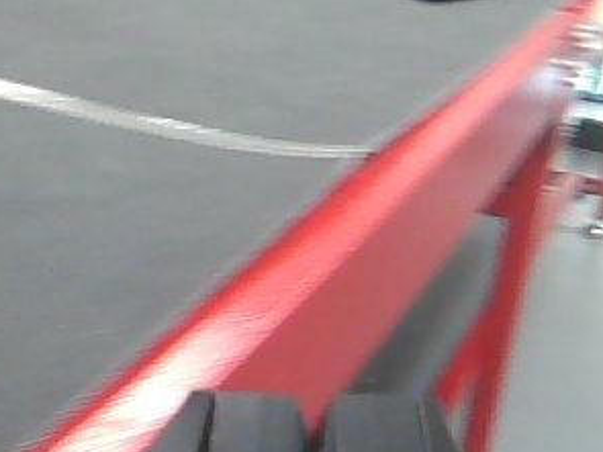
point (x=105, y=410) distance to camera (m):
0.33
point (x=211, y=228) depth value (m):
0.47
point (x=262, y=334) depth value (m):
0.38
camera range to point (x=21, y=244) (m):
0.43
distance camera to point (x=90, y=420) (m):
0.32
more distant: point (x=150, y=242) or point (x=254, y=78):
point (x=254, y=78)
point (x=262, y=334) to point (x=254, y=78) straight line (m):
0.38
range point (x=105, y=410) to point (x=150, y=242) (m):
0.13
